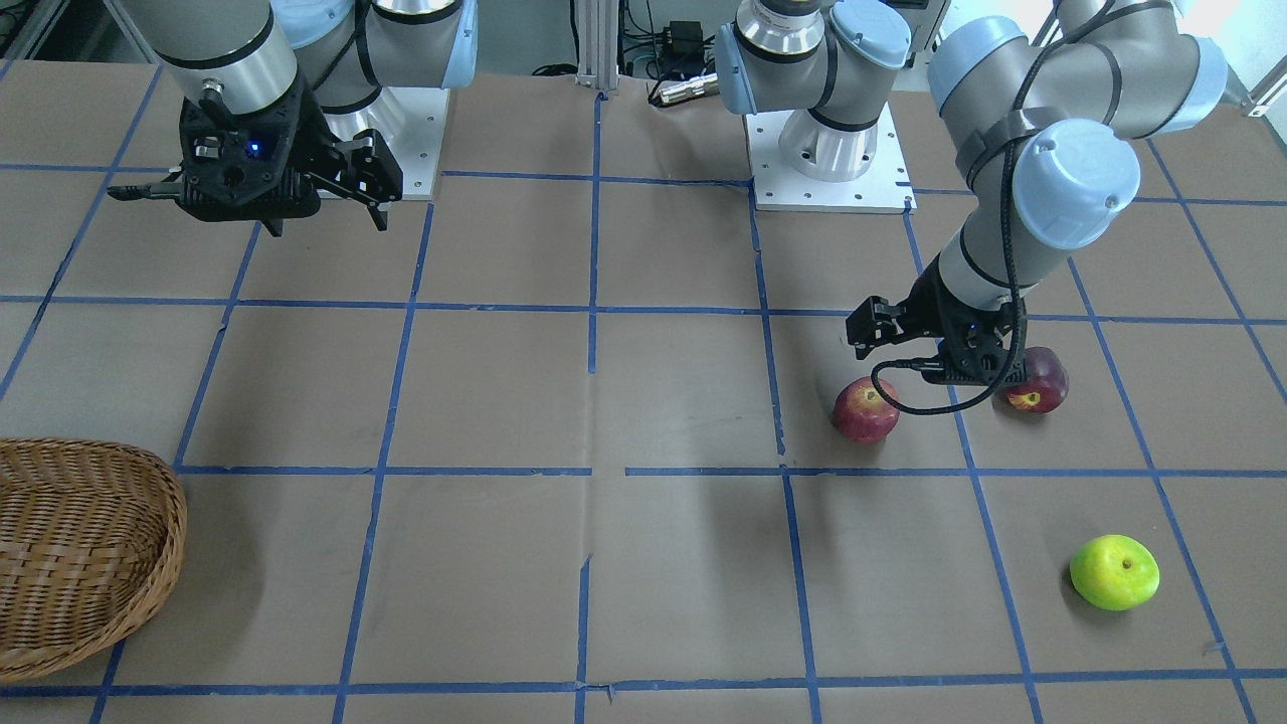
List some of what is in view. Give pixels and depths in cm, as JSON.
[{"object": "woven wicker basket", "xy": [92, 534], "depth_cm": 77.0}, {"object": "aluminium frame post", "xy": [597, 20], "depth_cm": 109.0}]
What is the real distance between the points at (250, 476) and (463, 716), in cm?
38.0
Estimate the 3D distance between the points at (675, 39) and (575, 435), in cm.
178.6
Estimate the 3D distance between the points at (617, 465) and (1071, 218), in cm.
55.1
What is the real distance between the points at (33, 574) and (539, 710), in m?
0.556
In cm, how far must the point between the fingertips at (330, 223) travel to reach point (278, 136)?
16.9
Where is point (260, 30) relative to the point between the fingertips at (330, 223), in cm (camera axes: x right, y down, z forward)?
4.8, -7.8, -20.0
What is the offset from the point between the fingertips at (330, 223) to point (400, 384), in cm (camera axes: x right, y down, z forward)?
-3.0, 15.2, 26.6
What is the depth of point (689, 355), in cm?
94.0
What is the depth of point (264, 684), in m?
0.721
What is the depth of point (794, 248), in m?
1.042
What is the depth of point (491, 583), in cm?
78.2
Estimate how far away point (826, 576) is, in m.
0.803
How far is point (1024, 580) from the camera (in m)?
0.811
